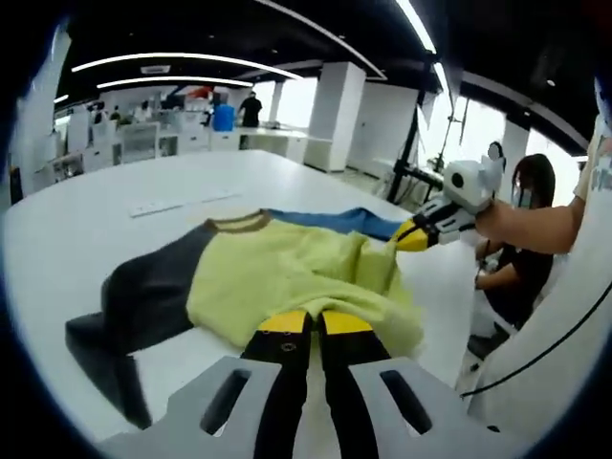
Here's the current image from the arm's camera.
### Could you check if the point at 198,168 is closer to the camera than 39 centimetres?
Nope.

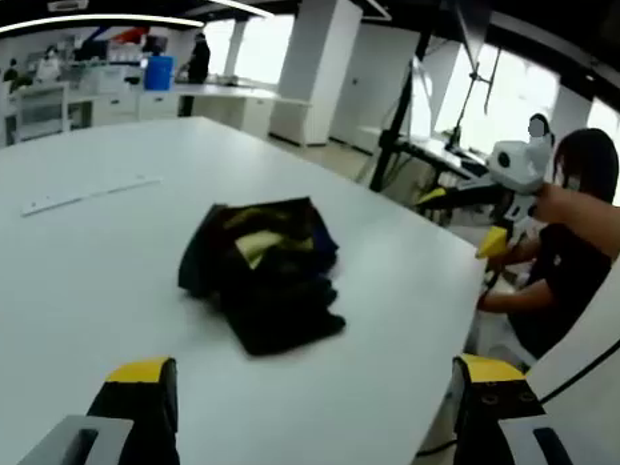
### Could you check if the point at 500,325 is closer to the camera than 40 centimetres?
Nope.

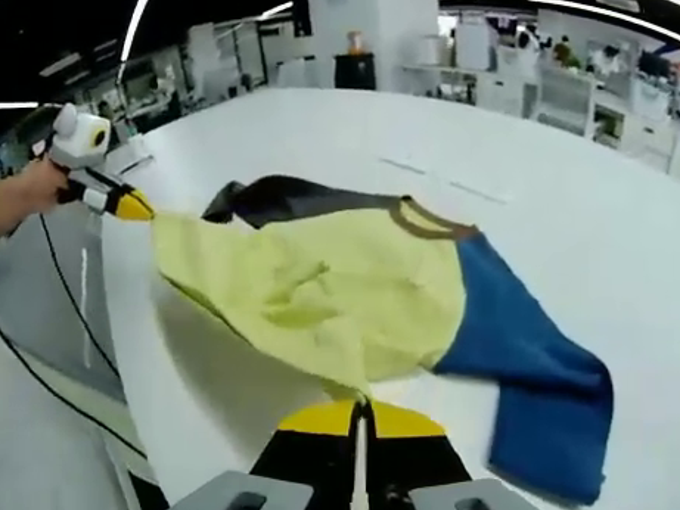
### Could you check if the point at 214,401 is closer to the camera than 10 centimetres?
Nope.

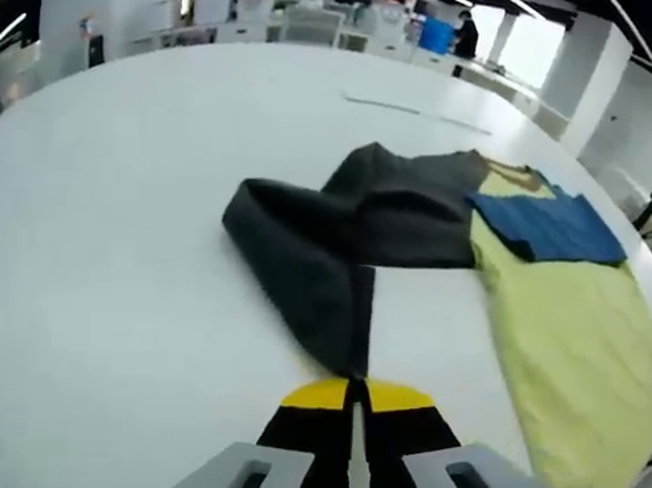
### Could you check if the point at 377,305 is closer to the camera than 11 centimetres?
Nope.

